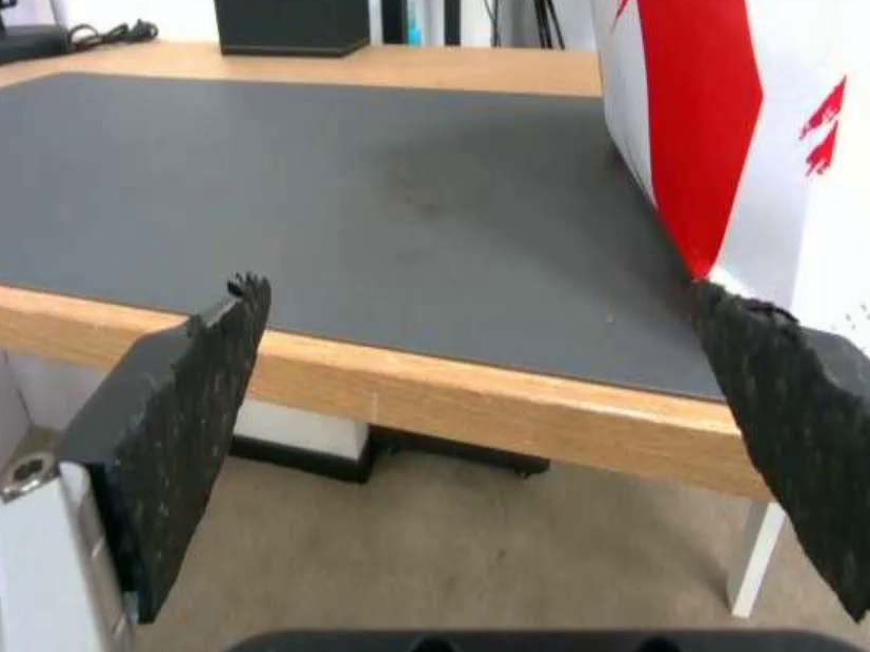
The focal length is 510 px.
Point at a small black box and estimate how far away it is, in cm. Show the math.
Pixel: (279, 8)
Edges: (215, 10), (367, 7)
Span in pixels = sqrt((367 - 215)^2 + (10 - 7)^2) = 152 px
Real span ≈ 22.5 cm
Distance = focal length * real span / span in pixels = 510 * 22.5 / 152 = 75.5 cm
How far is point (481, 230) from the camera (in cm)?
32.2
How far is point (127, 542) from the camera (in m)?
0.076
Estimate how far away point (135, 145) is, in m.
0.458
